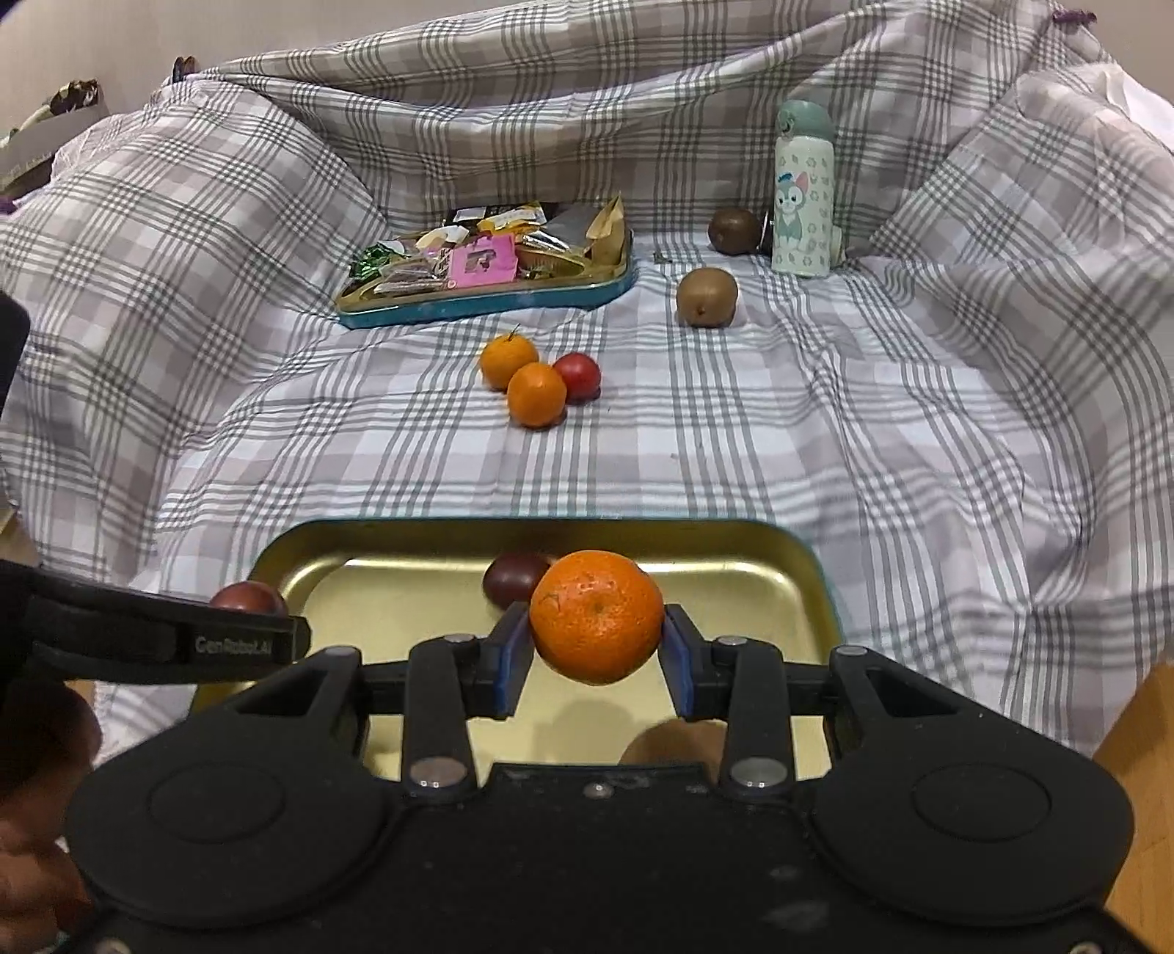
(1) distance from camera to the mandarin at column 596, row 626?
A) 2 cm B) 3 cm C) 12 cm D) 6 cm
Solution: C
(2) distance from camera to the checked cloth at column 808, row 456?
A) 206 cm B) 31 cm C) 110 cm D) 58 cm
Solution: B
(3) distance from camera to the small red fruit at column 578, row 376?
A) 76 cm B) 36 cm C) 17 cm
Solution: B
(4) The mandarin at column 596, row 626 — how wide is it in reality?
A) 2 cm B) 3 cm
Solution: B
